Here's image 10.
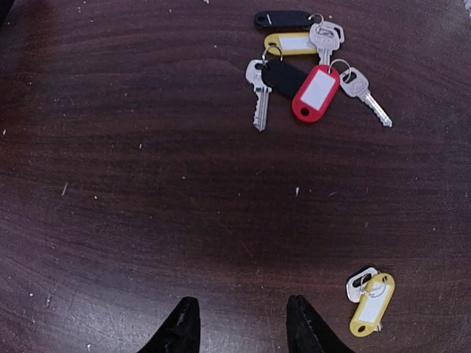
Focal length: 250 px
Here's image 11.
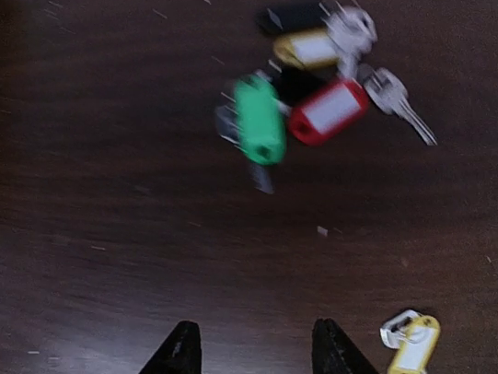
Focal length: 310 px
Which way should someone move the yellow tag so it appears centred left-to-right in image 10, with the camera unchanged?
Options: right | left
left
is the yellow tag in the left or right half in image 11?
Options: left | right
right
